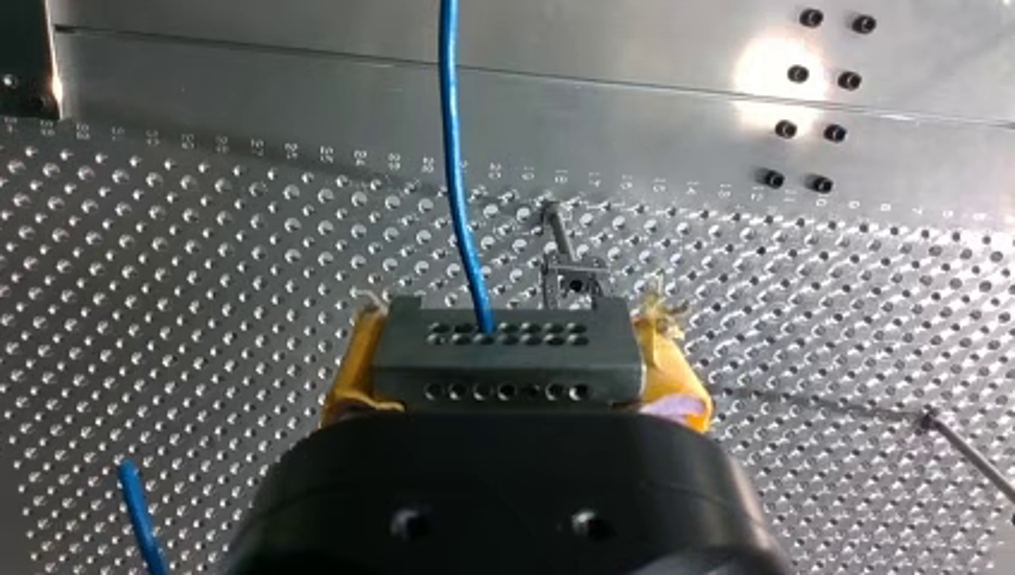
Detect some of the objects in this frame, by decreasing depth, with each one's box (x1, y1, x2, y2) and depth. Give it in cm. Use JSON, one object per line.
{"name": "metal rod", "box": [926, 412, 1015, 503], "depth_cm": 48.6}
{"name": "metal rod", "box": [543, 201, 577, 261], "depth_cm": 43.7}
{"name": "black screw", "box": [838, 72, 862, 91], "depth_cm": 41.4}

